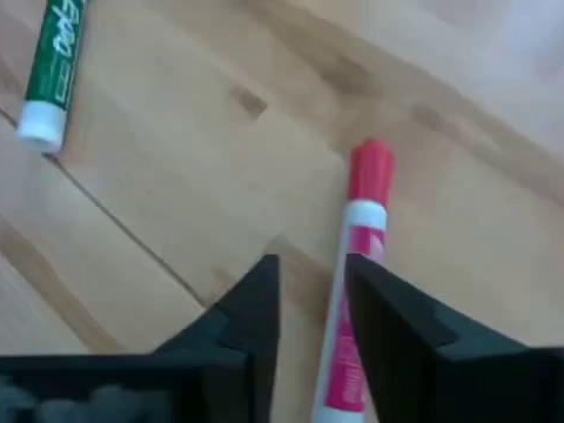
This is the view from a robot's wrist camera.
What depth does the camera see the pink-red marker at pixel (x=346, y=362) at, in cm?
13.5 centimetres

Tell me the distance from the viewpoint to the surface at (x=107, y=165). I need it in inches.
7.0 inches

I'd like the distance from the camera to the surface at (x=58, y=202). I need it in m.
0.174 metres

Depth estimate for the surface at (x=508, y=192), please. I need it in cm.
15.5 centimetres

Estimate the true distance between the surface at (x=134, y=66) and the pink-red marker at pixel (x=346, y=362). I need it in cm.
16.9 centimetres

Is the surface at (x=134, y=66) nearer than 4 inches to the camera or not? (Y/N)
N

